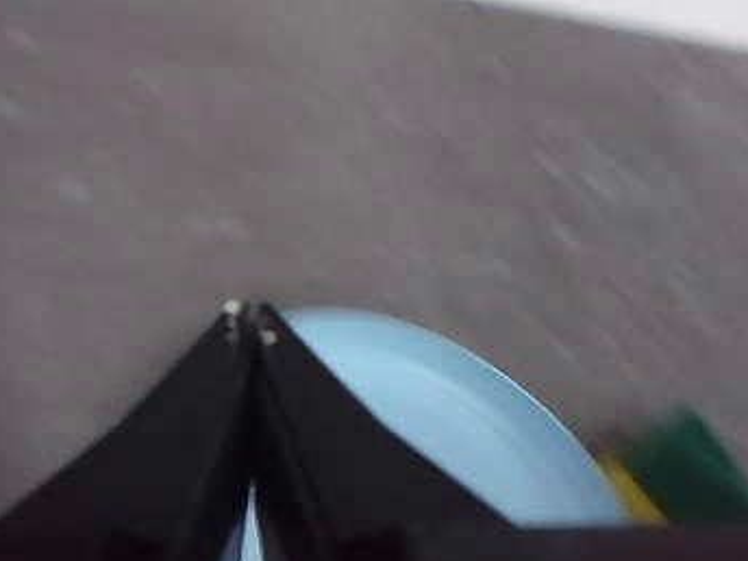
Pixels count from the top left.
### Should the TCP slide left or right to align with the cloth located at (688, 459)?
right

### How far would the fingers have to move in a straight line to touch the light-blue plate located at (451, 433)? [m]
About 0.354 m.

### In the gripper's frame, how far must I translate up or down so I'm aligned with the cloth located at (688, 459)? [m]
The gripper should go 0.239 m down.

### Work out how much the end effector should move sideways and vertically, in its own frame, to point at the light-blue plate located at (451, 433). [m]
Go 0.093 m right and 0.215 m down.

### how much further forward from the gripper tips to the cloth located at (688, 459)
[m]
0.277 m more.

